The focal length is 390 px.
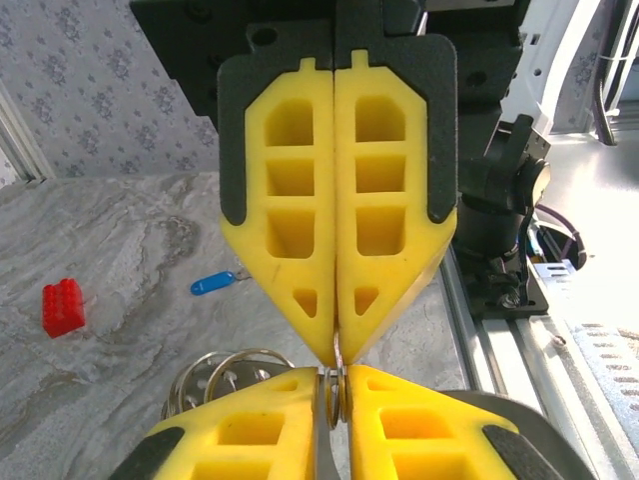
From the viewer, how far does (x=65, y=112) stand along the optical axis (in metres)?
0.700

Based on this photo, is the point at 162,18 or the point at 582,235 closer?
the point at 162,18

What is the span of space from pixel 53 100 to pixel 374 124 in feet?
2.652

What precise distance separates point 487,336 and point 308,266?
12.25 inches

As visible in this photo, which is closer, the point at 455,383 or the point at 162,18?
the point at 162,18

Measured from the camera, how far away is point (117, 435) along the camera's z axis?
0.301 meters

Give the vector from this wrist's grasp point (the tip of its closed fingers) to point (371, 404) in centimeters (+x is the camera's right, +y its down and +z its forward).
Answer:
(0.7, -0.5, -2.2)

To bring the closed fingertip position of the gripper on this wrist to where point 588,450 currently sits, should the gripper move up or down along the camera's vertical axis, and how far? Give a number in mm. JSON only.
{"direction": "down", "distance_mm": 107}

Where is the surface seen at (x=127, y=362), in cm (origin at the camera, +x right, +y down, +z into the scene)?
(-18.1, 11.2, 35.7)

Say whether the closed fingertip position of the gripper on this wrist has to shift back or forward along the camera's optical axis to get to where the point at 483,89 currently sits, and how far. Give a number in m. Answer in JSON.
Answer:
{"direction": "forward", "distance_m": 0.027}

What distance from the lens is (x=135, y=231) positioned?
52.8 cm

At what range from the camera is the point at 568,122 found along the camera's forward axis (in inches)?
25.66

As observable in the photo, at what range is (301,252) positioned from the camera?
96 mm

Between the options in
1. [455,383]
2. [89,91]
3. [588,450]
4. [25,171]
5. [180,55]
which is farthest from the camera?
[25,171]

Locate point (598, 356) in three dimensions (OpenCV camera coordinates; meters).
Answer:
(0.225, 0.095, 0.318)

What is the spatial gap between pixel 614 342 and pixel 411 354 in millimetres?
171

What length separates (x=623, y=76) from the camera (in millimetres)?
591

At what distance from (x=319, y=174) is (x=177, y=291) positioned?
38.5 centimetres

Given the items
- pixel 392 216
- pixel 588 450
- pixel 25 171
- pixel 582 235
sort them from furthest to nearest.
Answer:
pixel 25 171, pixel 582 235, pixel 588 450, pixel 392 216

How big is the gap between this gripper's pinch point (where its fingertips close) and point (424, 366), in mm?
257

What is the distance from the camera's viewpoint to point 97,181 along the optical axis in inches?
26.05

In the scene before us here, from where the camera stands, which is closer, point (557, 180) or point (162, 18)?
point (162, 18)

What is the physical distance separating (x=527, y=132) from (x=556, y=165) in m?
0.305

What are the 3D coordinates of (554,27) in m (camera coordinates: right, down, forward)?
(0.180, -0.166, 0.303)

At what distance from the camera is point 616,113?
24.24 inches

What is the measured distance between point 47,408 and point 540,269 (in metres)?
0.478

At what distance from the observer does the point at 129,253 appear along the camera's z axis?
489 mm
